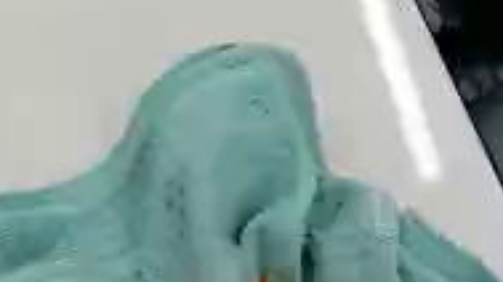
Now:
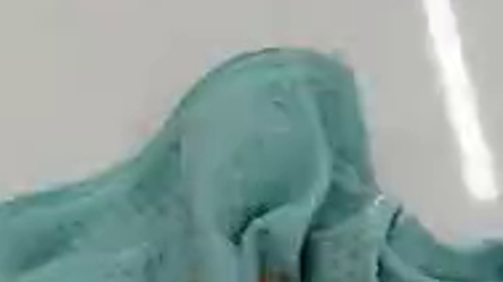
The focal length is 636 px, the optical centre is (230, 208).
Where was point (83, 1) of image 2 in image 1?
out of view
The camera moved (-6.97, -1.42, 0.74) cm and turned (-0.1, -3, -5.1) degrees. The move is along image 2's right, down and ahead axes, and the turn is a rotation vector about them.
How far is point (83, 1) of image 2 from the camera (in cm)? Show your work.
In image 1: out of view, so can't triangulate
Depth ≈ 30.4 cm
